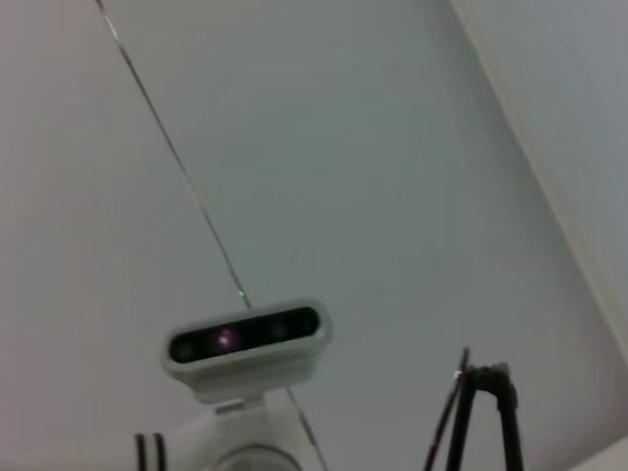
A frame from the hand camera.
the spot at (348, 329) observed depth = 69.6 centimetres.
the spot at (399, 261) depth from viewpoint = 70.8 centimetres.
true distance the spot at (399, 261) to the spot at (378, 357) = 10.0 centimetres.
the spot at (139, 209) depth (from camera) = 66.5 centimetres.
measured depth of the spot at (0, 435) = 64.2 centimetres.
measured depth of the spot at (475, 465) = 71.5 centimetres.
